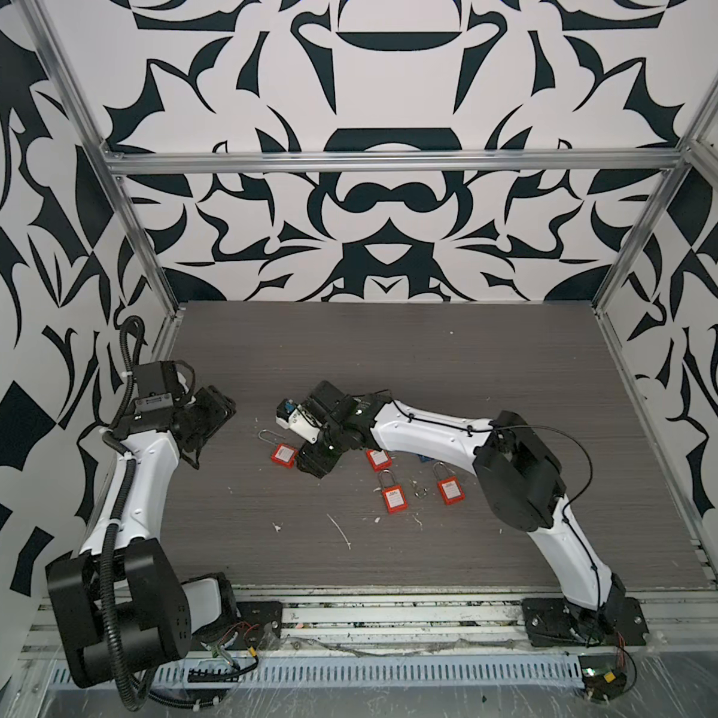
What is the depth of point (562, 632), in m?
0.743
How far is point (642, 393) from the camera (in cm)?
111.7
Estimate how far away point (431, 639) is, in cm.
74.4
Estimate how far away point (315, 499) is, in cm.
90.1
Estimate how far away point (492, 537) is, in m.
0.855
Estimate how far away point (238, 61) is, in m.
0.828
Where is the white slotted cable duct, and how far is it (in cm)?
(332, 671), 71.5 cm
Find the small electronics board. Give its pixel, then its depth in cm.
(604, 677), 71.4 cm
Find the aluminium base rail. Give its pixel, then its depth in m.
(594, 623), 0.651 m
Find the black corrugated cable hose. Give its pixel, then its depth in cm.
(111, 439), 60.1 cm
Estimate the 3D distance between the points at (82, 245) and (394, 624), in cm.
93.3
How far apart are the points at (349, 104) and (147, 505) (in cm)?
79.7
